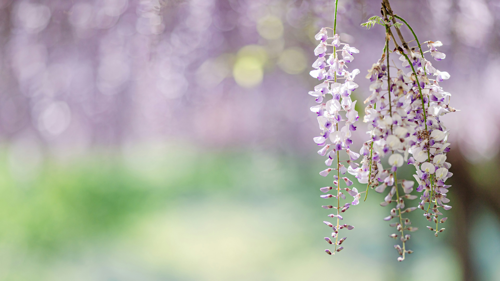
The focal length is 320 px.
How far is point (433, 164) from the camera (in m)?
0.395
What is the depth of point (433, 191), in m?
0.406
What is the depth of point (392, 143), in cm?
34.0
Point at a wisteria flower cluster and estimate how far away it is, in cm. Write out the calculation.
Position in the image: (335, 124)
Opposite edges: (325, 28), (339, 250)
Size in the image = sqrt((339 - 325)^2 + (250 - 28)^2) = 222 px
Actual size ≈ 28.7 cm
Depth = focal length * actual size / size in the image = 320 * 28.7 / 222 = 41.4 cm
